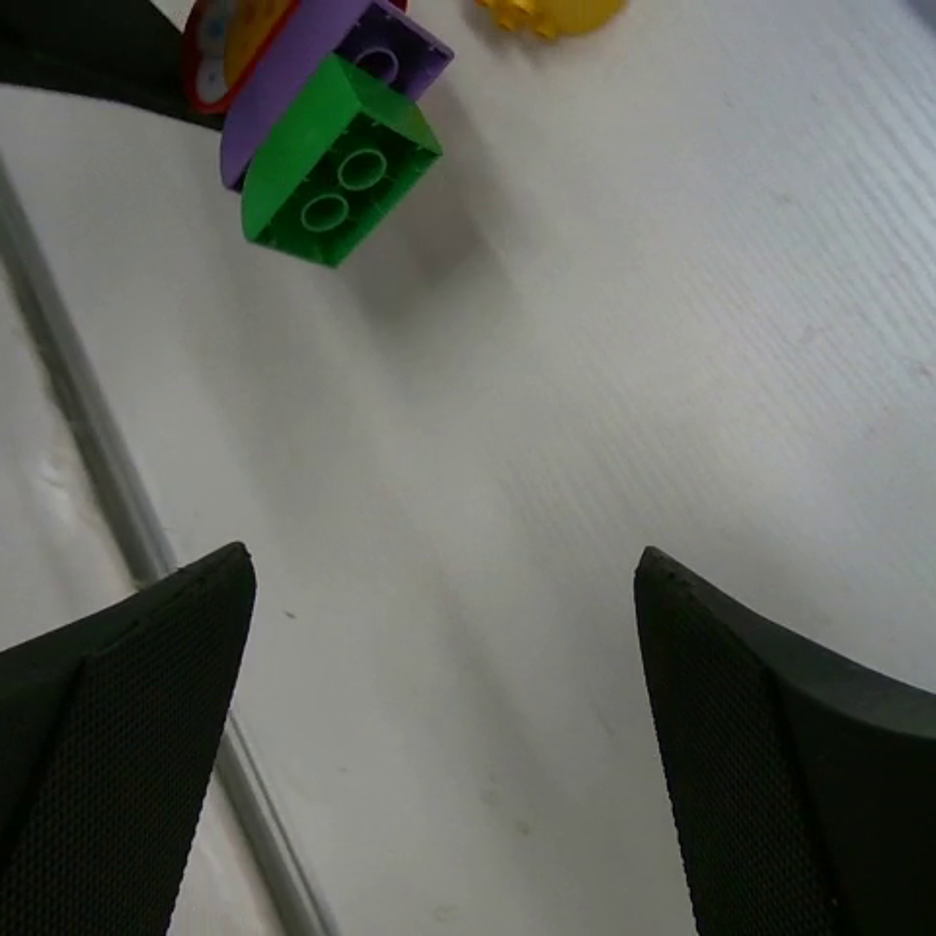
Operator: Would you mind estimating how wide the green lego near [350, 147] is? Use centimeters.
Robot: 3.4 cm.
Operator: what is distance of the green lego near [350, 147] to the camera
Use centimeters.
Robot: 18.4 cm.
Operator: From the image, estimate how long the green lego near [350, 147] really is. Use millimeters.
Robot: 50 mm.
